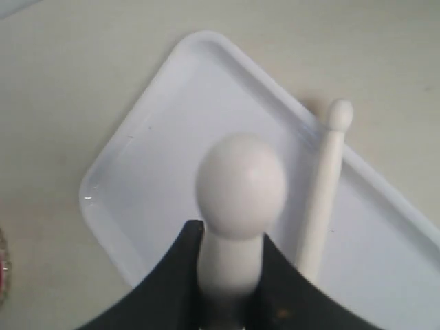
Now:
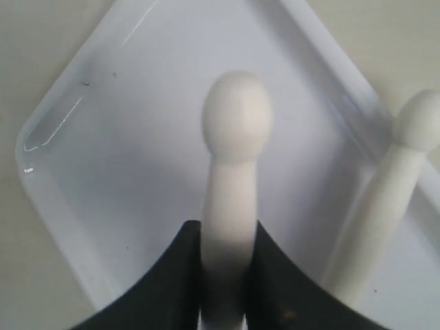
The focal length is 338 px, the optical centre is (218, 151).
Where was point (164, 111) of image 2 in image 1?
[187, 149]
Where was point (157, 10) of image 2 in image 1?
[184, 85]
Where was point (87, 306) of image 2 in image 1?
hidden
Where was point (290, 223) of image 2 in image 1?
[271, 223]
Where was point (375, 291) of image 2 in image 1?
[327, 266]
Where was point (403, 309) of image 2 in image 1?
[346, 277]
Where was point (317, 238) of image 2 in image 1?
[289, 232]
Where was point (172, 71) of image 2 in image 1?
[193, 123]
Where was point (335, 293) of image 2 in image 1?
[300, 267]
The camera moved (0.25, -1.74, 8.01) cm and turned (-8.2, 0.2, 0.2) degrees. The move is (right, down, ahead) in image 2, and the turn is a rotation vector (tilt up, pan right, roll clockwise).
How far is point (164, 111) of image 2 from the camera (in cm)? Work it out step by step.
Same point in image 1: (187, 149)
Lens distortion: small
Corrected for the turn = (187, 149) rotated by (8.2, -0.2, -0.2) degrees = (185, 100)
Shift in x = 185 - 164 = 21 px
Pixels from centre = 185 - 218 = -33 px
Depth = (focal length * move right - pixels from centre * move ahead) / shift = (338 * 0.25 - (-33) * 8.01) / 21 = (84.5 - (-264.33)) / 21 = 348.83 / 21 = 16.6 cm
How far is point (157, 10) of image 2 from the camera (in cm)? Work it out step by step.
Same point in image 1: (184, 85)
Lens distortion: small
Corrected for the turn = (184, 85) rotated by (8.2, -0.2, -0.2) degrees = (181, 33)
Shift in x = 181 - 157 = 24 px
Pixels from centre = 181 - 218 = -37 px
Depth = (focal length * move right - pixels from centre * move ahead) / shift = (338 * 0.25 - (-37) * 8.01) / 24 = (84.5 - (-296.37)) / 24 = 380.87 / 24 = 15.9 cm
